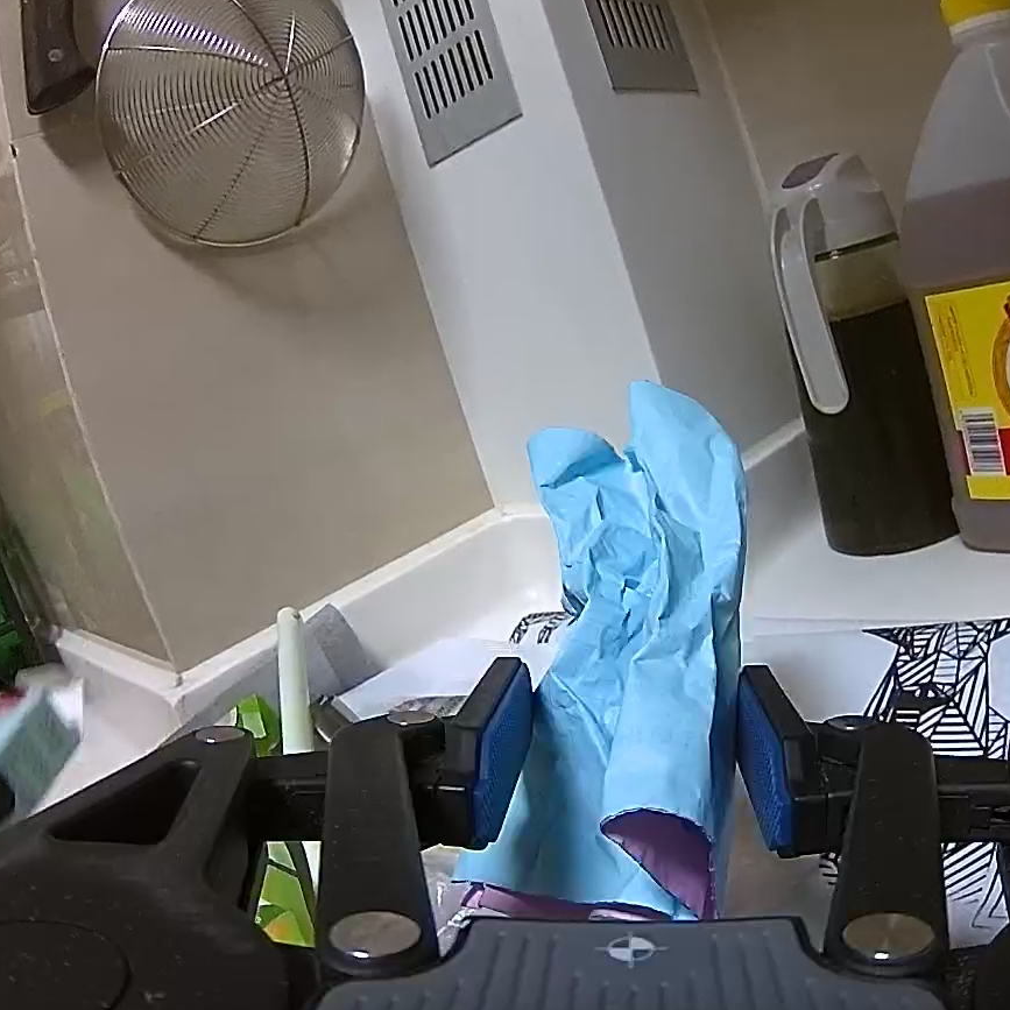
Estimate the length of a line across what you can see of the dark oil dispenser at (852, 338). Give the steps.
Physical size ~ 20.6 cm
Edges: (817, 156), (895, 554)
Apparent size = sqrt((895 - 817)**2 + (554 - 156)**2) = 406 px
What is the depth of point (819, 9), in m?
0.451
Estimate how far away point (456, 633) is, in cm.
48.5
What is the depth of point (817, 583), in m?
0.432
